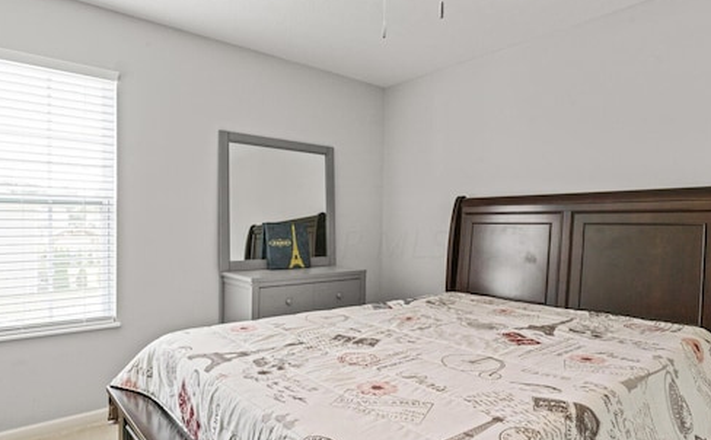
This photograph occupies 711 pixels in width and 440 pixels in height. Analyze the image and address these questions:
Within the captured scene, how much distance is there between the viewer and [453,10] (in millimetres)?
2843

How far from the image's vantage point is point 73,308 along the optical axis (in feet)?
9.10

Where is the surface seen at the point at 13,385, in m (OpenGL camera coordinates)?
(-1.87, -0.90, -2.57)

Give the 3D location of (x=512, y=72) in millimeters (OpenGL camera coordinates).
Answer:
(1086, 1021, -3363)

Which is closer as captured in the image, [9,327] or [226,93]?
[9,327]

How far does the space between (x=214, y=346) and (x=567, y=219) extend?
2.18 meters

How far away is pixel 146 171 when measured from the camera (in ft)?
9.90

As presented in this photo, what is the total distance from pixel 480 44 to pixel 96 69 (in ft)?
7.99

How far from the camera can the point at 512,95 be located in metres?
3.37

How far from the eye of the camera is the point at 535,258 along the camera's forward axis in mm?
3013

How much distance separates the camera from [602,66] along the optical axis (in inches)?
114

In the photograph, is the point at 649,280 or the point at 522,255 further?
the point at 522,255

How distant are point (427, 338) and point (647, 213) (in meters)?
1.48

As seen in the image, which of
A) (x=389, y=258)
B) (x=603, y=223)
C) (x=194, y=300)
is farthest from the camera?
(x=389, y=258)

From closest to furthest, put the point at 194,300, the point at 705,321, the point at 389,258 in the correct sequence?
the point at 705,321 < the point at 194,300 < the point at 389,258

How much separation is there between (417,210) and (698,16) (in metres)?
2.19

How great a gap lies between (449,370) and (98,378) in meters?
2.31

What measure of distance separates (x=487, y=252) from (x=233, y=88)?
2119 millimetres

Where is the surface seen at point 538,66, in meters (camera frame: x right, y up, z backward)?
(1.21, 1.01, -3.21)

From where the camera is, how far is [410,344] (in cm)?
189

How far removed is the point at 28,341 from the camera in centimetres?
262

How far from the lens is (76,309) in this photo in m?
2.78

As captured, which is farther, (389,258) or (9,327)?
(389,258)
